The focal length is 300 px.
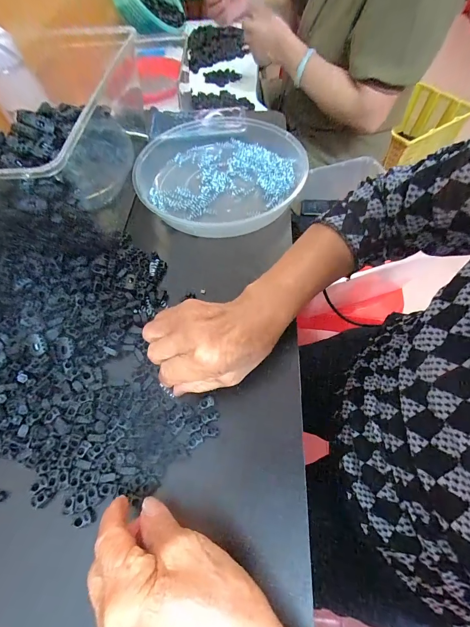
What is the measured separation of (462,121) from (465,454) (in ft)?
6.015

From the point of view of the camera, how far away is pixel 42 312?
1.029 ft

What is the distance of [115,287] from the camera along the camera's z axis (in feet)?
1.094

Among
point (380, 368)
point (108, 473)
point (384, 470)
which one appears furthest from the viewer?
point (380, 368)

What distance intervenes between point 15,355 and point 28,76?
1.515 ft

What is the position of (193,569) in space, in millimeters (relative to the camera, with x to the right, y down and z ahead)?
(-23, 140, 162)

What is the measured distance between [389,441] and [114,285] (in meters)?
0.324

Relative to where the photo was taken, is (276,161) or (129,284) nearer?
(129,284)

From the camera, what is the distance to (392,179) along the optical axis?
0.944 feet

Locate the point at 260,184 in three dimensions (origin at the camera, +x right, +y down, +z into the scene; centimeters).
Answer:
(3.7, -18.6, 42.8)

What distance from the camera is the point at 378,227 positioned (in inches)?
11.73

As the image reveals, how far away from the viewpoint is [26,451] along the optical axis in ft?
0.855

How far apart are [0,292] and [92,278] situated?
0.095 metres

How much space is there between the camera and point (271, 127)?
457 millimetres

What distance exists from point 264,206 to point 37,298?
11.90 inches

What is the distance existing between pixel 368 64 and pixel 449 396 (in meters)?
0.672

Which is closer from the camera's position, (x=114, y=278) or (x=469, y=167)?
(x=469, y=167)

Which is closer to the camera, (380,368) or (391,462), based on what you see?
(391,462)

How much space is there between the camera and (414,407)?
25.2 cm

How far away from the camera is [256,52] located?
0.671m

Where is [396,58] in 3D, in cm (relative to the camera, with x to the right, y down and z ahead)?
(32.3, -51.0, 59.2)

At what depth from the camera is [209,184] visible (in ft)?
1.411

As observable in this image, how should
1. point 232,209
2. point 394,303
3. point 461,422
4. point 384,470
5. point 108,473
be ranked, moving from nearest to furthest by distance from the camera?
point 461,422 < point 108,473 < point 384,470 < point 232,209 < point 394,303
